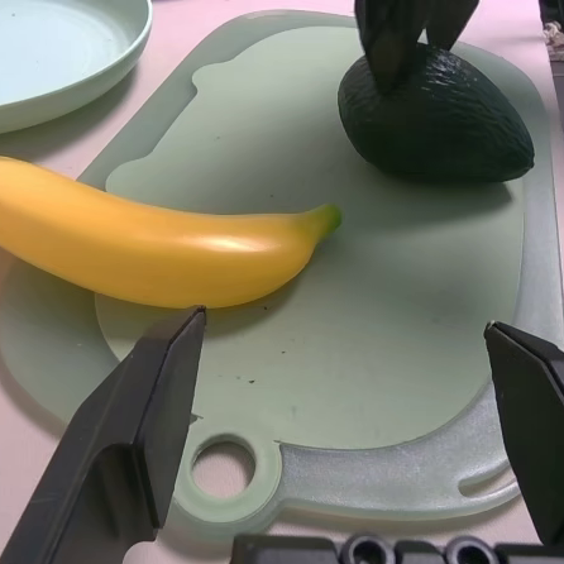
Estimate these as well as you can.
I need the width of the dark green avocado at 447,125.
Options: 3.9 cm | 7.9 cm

7.9 cm

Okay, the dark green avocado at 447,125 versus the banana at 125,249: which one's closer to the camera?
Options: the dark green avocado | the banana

the banana

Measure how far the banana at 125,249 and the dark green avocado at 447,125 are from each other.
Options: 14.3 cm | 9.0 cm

14.3 cm

